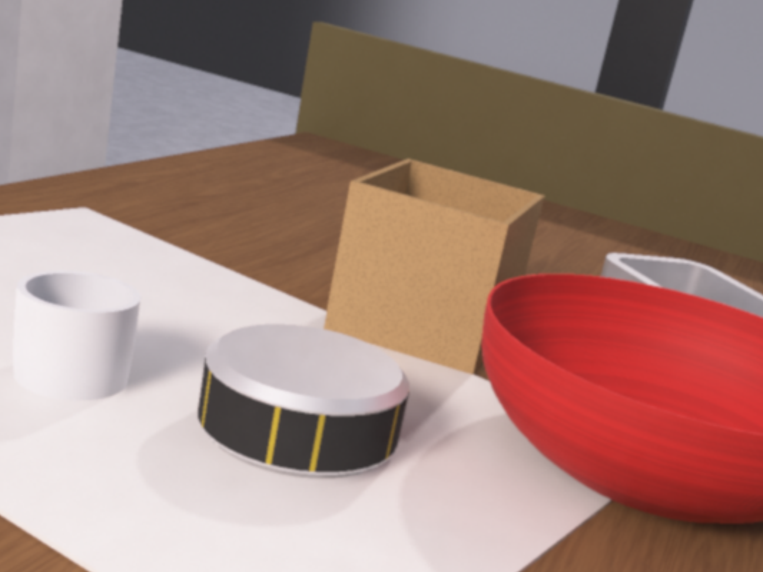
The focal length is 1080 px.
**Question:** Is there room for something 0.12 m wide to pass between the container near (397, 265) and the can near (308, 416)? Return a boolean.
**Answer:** False

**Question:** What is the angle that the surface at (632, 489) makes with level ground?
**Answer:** 46 deg.

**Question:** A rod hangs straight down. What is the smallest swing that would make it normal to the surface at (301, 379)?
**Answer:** 0 deg.

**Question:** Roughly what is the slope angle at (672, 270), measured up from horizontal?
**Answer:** 90 deg.

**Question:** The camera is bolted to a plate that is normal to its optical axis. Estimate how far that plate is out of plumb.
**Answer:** 17 deg.

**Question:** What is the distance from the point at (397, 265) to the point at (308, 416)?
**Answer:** 0.17 m.

